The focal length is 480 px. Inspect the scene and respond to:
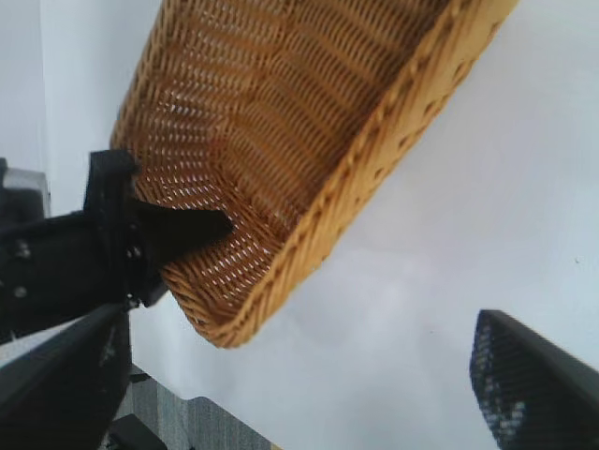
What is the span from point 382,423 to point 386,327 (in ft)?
0.213

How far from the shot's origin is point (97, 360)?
10.3cm

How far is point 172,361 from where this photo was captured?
500mm

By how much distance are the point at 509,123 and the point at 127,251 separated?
22.3 cm

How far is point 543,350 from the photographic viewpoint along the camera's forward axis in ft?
0.318

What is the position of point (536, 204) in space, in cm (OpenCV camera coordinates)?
(12.0, -0.5, 24.8)

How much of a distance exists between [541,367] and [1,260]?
245 millimetres

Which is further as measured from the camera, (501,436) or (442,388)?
(442,388)

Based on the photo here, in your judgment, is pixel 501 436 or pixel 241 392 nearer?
pixel 501 436

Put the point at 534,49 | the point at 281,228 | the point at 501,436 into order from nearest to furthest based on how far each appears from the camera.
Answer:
the point at 501,436 < the point at 534,49 < the point at 281,228

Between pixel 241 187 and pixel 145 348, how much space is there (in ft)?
0.866

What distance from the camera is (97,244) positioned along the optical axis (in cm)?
27.1

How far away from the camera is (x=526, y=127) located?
250 mm

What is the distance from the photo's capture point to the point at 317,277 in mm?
349

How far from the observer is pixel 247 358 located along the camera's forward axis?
0.410 m

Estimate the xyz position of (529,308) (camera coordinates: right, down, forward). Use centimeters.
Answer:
(11.9, 4.9, 25.4)

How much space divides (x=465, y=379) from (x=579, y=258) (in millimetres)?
95

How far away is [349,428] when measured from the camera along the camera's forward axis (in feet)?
1.116

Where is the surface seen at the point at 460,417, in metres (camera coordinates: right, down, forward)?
(0.093, 0.119, 0.284)

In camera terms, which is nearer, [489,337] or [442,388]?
[489,337]

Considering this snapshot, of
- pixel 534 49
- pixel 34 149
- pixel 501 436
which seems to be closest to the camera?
pixel 501 436

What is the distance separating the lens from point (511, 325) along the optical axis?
0.107m

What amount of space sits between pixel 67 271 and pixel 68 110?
426 millimetres
